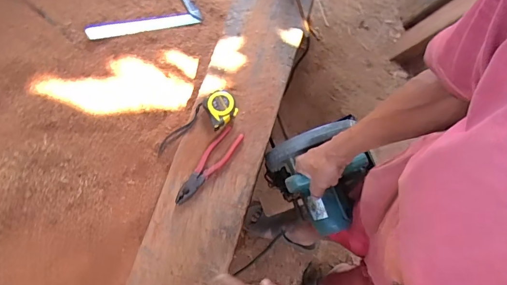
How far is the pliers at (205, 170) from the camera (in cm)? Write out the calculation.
Edge pixels: (237, 135), (180, 205)
Physical size parallel to the image plane ≈ 18.4 cm
Size in the image = sqrt((237 - 180)^2 + (205 - 135)^2) = 90 px
Focal length ≈ 370 px
Distance = focal length * physical size / size in the image = 370 * 18.4 / 90 = 75.6 cm
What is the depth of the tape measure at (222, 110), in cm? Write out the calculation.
Edge pixels: (213, 91), (228, 124)
Physical size parallel to the image plane ≈ 7.6 cm
Size in the image = sqrt((228 - 213)^2 + (124 - 91)^2) = 36 px
Distance = focal length * physical size / size in the image = 370 * 7.6 / 36 = 78.1 cm
